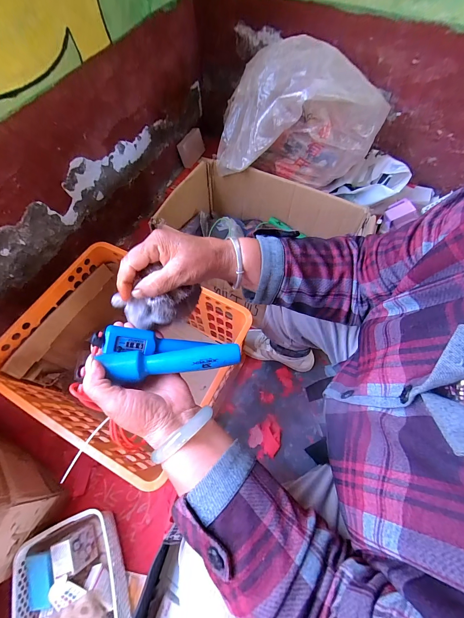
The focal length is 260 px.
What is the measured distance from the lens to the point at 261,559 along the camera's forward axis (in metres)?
0.218

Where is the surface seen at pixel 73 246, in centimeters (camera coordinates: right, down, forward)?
(-54.6, -21.5, 91.1)

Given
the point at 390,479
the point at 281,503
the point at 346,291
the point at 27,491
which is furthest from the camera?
the point at 27,491

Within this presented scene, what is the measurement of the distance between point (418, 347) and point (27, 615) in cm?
88.1

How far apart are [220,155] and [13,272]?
686 millimetres

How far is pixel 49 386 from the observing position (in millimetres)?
725

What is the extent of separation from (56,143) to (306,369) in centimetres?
95.6

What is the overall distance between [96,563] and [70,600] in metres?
0.068

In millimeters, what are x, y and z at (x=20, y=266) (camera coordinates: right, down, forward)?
(-594, -120, 743)

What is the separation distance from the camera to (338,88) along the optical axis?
666 mm

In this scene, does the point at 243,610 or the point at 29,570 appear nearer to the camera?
the point at 243,610

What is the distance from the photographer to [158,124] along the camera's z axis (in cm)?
107.1

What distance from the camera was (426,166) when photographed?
3.461ft

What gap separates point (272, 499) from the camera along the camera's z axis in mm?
245

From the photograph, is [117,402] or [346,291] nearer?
[117,402]

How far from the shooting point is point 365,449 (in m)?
0.254

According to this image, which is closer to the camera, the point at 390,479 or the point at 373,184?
the point at 390,479

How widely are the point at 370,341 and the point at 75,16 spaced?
1.006m

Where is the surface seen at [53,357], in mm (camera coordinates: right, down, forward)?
(-485, 132, 718)

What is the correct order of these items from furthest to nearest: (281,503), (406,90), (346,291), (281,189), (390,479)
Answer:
(406,90) > (281,189) > (346,291) > (281,503) > (390,479)

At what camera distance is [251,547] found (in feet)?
0.724

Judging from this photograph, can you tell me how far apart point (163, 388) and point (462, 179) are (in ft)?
4.474

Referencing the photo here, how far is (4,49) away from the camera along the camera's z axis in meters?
0.564
